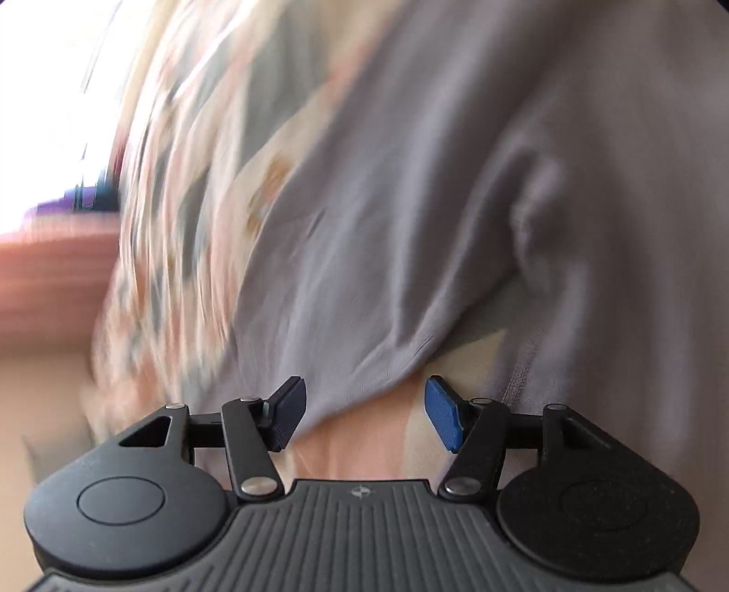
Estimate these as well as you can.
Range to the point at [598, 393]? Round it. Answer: approximately 0.11 meters
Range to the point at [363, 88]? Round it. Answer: approximately 0.21 meters
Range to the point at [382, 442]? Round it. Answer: approximately 0.18 meters
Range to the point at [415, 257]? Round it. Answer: approximately 0.17 meters
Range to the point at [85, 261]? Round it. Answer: approximately 1.28 meters
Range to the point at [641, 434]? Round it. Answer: approximately 0.09 meters
